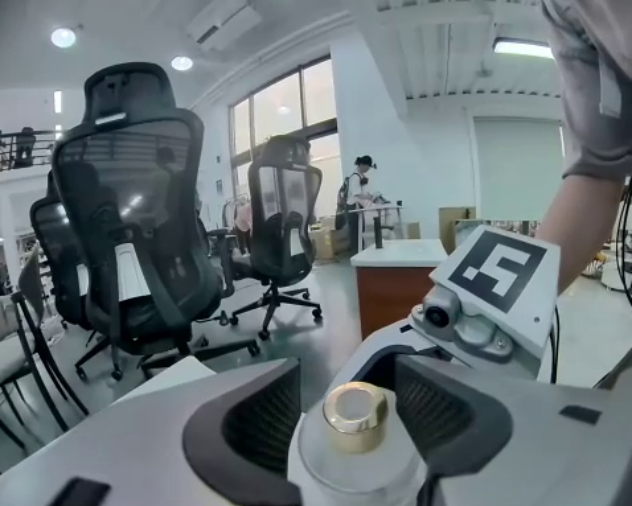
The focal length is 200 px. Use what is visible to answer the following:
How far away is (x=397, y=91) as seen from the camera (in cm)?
218.9

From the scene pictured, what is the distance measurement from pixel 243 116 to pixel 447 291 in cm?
625.5

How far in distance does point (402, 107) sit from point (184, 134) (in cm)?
335.6

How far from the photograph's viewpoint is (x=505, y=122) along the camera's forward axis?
80.40 inches

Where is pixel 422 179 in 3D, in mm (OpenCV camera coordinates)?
(1704, -1252, 2882)

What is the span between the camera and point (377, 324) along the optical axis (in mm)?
853

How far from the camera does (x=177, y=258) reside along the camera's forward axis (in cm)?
60.1

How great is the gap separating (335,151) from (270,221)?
334.0cm

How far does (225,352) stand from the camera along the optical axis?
2.931 ft

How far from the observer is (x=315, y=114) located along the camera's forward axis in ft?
12.51

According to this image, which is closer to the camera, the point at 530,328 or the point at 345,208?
the point at 530,328

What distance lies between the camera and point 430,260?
67.7 centimetres

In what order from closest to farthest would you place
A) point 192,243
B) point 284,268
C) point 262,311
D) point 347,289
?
point 192,243
point 284,268
point 262,311
point 347,289

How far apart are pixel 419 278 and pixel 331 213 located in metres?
3.49

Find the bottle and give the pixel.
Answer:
[358, 464]

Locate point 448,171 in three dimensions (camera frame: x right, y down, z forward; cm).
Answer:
(208.2, -137.1, 265.5)

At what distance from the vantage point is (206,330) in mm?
1315

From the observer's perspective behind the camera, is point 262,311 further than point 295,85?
No
